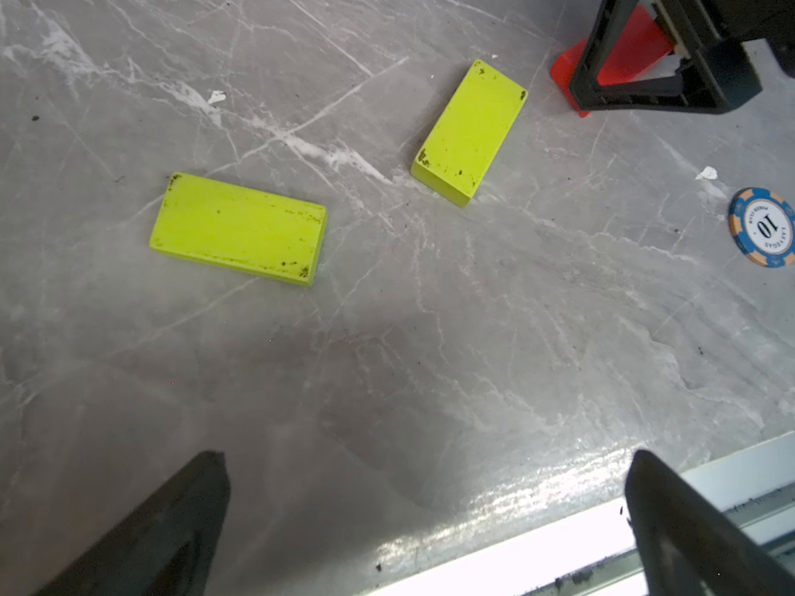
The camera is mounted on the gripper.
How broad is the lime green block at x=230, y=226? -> 3.0 cm
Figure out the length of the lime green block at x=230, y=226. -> 6.1 cm
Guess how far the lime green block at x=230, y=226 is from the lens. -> 16.1 cm
